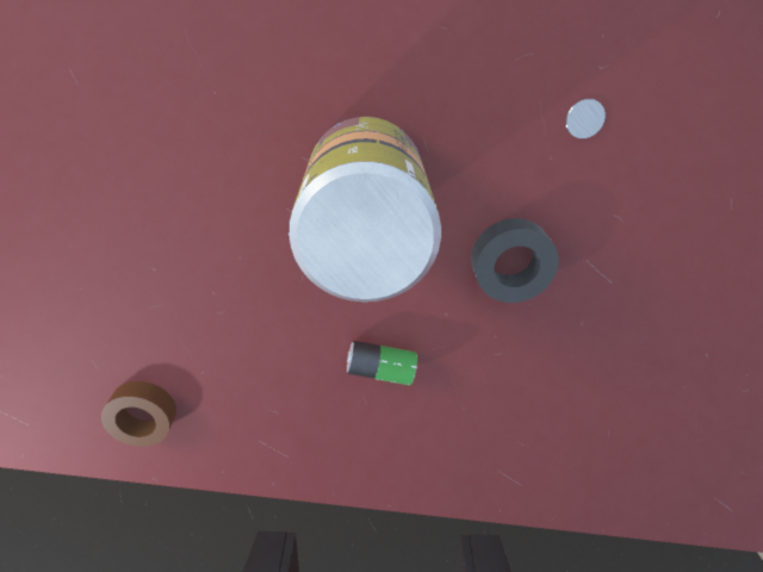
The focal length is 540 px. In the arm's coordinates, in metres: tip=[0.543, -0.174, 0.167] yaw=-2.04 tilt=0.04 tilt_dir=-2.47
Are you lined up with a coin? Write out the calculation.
Coin: pixel (585, 118)
Going straight down, the gripper lands at: (371, 256)
Offset right in the picture: about 0.137 m
Offset up in the picture: about 0.045 m
Picture right, in the arm's axes = (cos(yaw), sin(yaw)) = (cos(-2.04), sin(-2.04)) = (-0.452, -0.892)
Picture up, in the arm's axes = (-sin(yaw), cos(yaw)) = (0.892, -0.452)
Move = offset right * picture right + offset up * picture up = 0.137 * (-0.452, -0.892) + 0.045 * (0.892, -0.452) = (-0.022, -0.143) m
Goal = tip + move = (0.543, -0.174) + (-0.022, -0.143) = (0.521, -0.317) m
Distance to move = sqrt((-0.022)^2 + (-0.143)^2) = 0.145 m
Lined up (within 0.02 m)? 0.145 >= 0.02, so no
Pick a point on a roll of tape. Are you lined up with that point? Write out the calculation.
Roll of tape: pixel (522, 279)
Going straight down, the gripper lands at: (371, 256)
Offset right in the picture: about 0.109 m
Offset up in the picture: about -0.066 m
Picture right, in the arm's axes = (cos(yaw), sin(yaw)) = (cos(-2.04), sin(-2.04)) = (-0.452, -0.892)
Picture up, in the arm's axes = (-sin(yaw), cos(yaw)) = (0.892, -0.452)
Move = offset right * picture right + offset up * picture up = 0.109 * (-0.452, -0.892) + (-0.066) * (0.892, -0.452) = (-0.108, -0.067) m
Goal = tip + move = (0.543, -0.174) + (-0.108, -0.067) = (0.435, -0.241) m
Distance to move = sqrt((-0.108)^2 + (-0.067)^2) = 0.127 m
Lined up (within 0.02 m)? 0.127 >= 0.02, so no
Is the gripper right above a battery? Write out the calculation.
Battery: pixel (382, 362)
Going straight down, the gripper lands at: (371, 256)
Offset right in the picture: about 0.008 m
Offset up in the picture: about -0.129 m
Picture right, in the arm's axes = (cos(yaw), sin(yaw)) = (cos(-2.04), sin(-2.04)) = (-0.452, -0.892)
Picture up, in the arm's axes = (-sin(yaw), cos(yaw)) = (0.892, -0.452)
Move = offset right * picture right + offset up * picture up = 0.008 * (-0.452, -0.892) + (-0.129) * (0.892, -0.452) = (-0.119, 0.051) m
Goal = tip + move = (0.543, -0.174) + (-0.119, 0.051) = (0.424, -0.123) m
Distance to move = sqrt((-0.119)^2 + 0.051^2) = 0.129 m
Lined up (within 0.02 m)? 0.129 >= 0.02, so no
